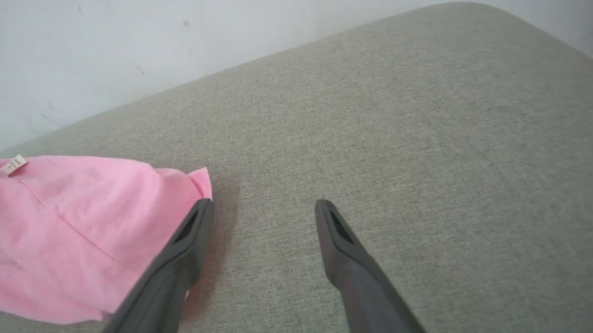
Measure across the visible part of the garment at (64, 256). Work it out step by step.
Actual span ≈ 12.7 cm
Edge pixels: (64, 323), (65, 156)
Span in the image = √((65 - 64)² + (323 - 156)²) = 167 px
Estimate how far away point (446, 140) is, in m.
0.209
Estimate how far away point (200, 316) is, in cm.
17.8
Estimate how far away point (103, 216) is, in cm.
17.0
